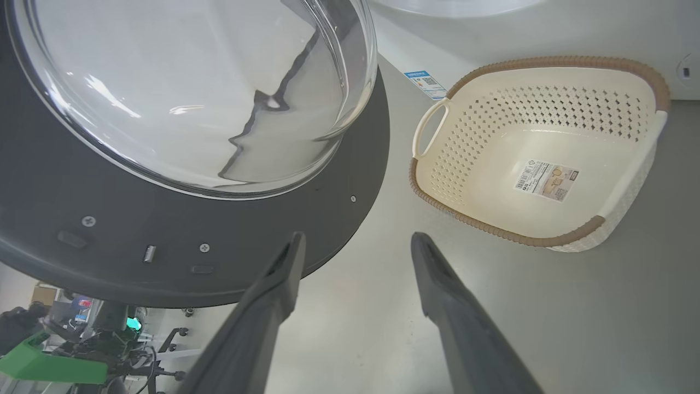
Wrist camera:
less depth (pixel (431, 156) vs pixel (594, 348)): Pixel (594, 348)
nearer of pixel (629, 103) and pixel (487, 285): Pixel (629, 103)
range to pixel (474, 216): 0.438 m
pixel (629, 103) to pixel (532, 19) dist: 0.139 m
